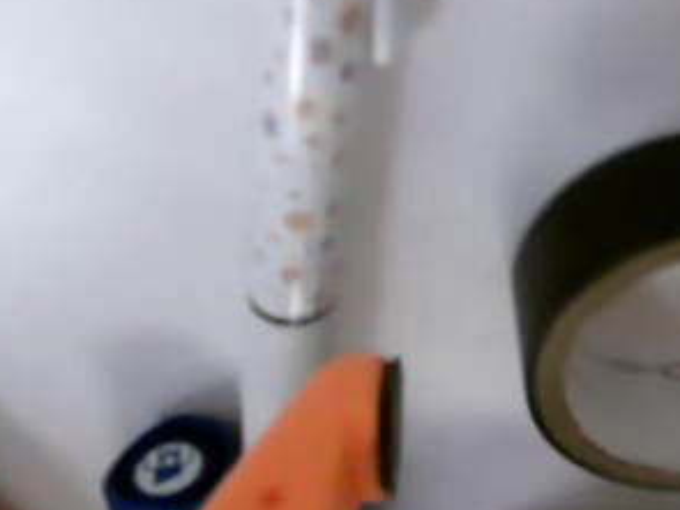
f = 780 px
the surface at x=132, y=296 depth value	0.110 meters
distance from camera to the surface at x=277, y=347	0.100 meters
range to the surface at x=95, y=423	0.126 meters
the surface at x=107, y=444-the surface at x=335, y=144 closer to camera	the surface at x=335, y=144
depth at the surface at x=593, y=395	0.104 meters
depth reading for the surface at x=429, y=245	0.100 meters
